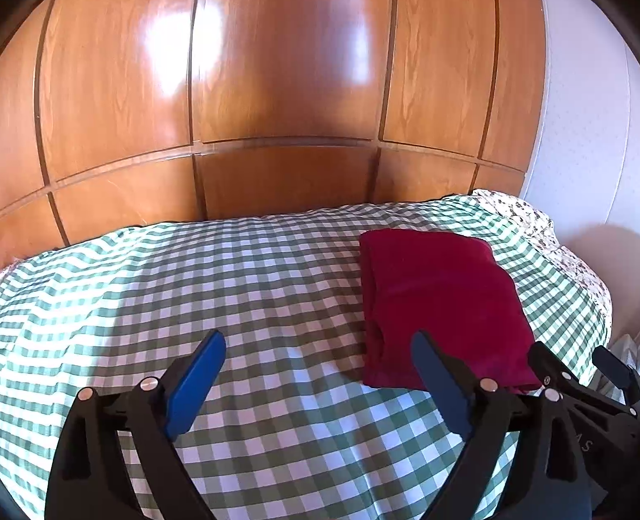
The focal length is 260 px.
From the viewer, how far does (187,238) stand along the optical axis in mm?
390

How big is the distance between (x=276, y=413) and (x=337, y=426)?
50 mm

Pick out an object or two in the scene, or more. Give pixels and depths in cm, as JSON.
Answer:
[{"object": "wooden panelled wall", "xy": [276, 91], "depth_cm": 38.7}]

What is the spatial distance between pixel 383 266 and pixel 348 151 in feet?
1.072

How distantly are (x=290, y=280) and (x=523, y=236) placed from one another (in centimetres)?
64.4

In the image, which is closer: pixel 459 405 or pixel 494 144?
pixel 459 405

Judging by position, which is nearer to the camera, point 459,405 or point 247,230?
point 459,405

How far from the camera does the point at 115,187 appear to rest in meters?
0.371

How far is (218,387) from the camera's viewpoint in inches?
7.48

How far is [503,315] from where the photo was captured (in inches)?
8.37

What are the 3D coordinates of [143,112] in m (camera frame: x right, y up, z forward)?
(-0.319, 0.270, 0.317)

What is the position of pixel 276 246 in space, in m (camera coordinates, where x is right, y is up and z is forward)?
(-0.064, 0.021, 0.375)

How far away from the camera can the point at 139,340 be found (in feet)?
0.719

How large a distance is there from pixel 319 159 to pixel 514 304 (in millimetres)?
438

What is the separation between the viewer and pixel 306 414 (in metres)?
0.179

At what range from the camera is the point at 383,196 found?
0.601 meters

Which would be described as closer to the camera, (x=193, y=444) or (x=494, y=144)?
(x=193, y=444)

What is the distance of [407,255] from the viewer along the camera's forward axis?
0.297 meters
